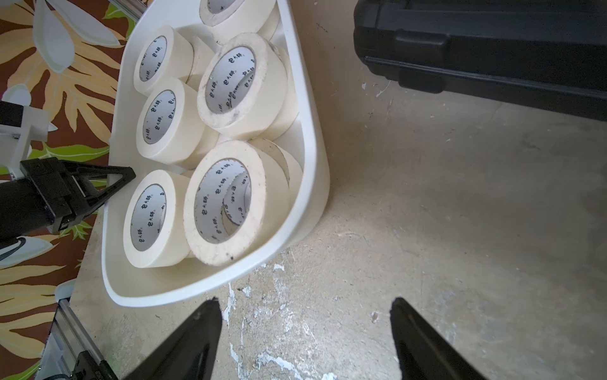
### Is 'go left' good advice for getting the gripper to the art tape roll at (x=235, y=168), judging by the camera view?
yes

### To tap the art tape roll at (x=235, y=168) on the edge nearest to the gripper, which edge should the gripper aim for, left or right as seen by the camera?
right

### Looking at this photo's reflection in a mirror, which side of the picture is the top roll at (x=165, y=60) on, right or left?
right

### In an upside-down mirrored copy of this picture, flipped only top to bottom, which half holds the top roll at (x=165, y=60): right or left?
left

